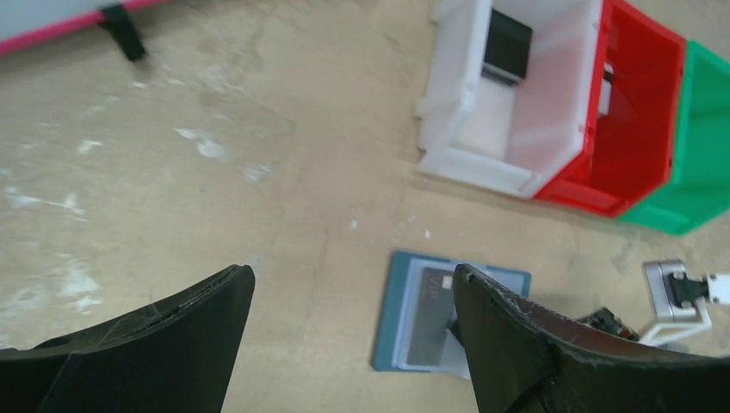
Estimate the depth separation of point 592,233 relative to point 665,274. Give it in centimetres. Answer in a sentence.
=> Along the viewing axis, point 592,233 lies beyond point 665,274 by 17.3 centimeters.
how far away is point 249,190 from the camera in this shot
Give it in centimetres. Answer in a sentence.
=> Seen from the camera, point 249,190 lies at a depth of 27.6 centimeters.
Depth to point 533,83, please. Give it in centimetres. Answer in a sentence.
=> Point 533,83 has a depth from the camera of 35.0 centimeters.
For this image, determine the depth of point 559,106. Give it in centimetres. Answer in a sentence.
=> By my estimate, point 559,106 is 31.6 centimeters from the camera.
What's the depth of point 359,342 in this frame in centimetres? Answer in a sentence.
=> Along the camera's viewing axis, point 359,342 is 31.2 centimeters out.
